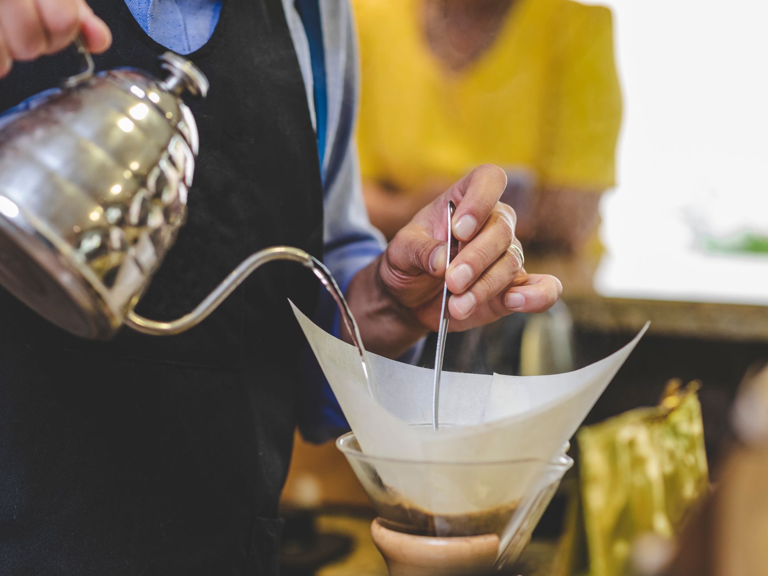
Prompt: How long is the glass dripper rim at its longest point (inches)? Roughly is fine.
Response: Looks like 5 inches.

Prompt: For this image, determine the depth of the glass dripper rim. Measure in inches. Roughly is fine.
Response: Approximately 21 inches.

